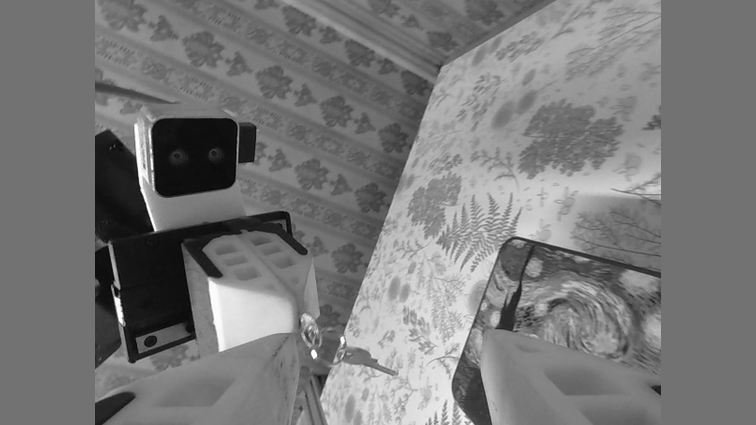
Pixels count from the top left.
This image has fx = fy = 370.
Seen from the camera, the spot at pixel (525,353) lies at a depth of 3 inches.
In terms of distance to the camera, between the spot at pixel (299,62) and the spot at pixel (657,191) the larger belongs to the spot at pixel (299,62).
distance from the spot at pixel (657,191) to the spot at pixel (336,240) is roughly 24 inches
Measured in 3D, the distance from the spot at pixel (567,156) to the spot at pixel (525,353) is 13 inches.
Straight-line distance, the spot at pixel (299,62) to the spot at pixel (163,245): 25 inches.
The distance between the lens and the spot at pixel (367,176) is 32 inches.
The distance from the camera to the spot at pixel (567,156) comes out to 14 inches.
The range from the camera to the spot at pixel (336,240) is 31 inches.
